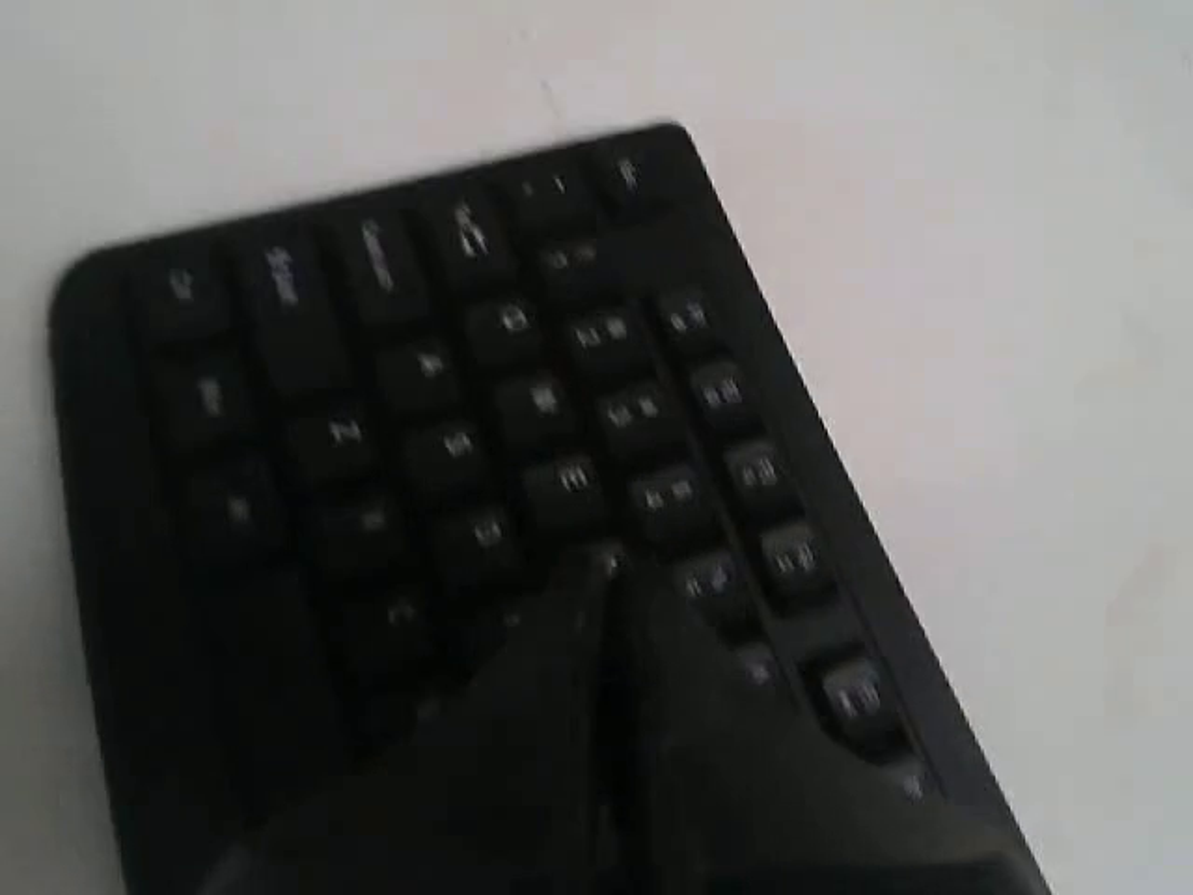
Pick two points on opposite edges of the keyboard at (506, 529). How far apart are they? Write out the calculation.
True size ≈ 14.6 cm
Endpoints: (79, 598), (845, 475)
Size in pixels = √((845 - 79)² + (598 - 475)²) = 776 px
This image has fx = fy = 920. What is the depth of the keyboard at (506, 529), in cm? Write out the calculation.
Distance = focal length × true size / size in pixels = 920 × 14.6 / 776 = 17.3 cm
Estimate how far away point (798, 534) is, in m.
0.179
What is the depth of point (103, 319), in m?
0.181
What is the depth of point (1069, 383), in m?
0.232
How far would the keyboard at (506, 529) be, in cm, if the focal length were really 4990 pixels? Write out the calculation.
Distance = focal length × true size / size in pixels = 4990 × 14.6 / 776 = 93.9 cm
